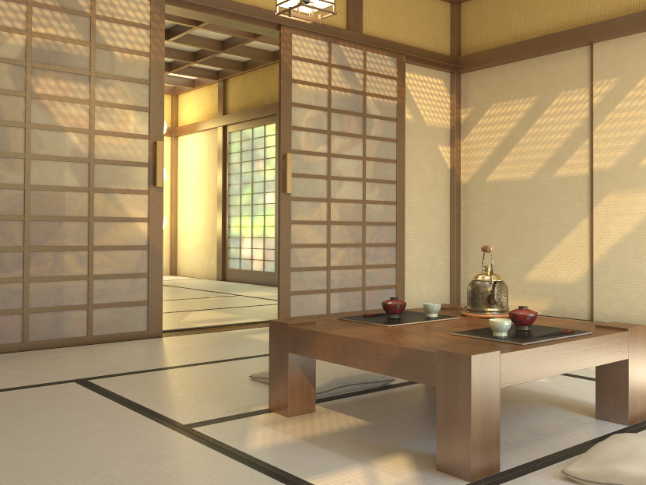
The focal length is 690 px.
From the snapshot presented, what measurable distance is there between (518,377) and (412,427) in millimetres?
557

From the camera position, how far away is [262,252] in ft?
30.4

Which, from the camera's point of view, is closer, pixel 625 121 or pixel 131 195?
pixel 131 195

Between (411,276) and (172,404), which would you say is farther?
(411,276)

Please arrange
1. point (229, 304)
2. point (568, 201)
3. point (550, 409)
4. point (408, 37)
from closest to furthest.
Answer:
point (550, 409) < point (568, 201) < point (408, 37) < point (229, 304)

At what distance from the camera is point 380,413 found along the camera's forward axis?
2637mm

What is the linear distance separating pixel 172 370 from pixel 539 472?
2.04 meters

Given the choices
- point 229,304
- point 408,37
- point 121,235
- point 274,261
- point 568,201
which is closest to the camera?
point 121,235

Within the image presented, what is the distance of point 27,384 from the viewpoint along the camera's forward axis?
3169 mm

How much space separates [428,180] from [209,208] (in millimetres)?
4800

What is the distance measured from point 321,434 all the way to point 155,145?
2782 millimetres

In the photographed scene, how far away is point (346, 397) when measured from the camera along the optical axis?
2900 mm

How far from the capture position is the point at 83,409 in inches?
107

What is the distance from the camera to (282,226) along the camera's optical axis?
521 cm

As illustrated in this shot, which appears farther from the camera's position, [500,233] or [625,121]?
[500,233]

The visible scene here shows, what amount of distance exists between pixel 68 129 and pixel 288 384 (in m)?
2.49

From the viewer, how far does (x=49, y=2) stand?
4.16 metres

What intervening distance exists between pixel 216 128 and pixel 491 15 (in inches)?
198

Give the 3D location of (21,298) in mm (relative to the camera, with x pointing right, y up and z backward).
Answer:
(-1749, -324, -4095)

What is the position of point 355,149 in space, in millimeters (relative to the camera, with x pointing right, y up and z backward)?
(266, 763, -5662)

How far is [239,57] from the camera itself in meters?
9.25

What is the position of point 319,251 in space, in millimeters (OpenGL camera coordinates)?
(-27, -73, -5444)

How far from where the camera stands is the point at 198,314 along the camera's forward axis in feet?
19.1
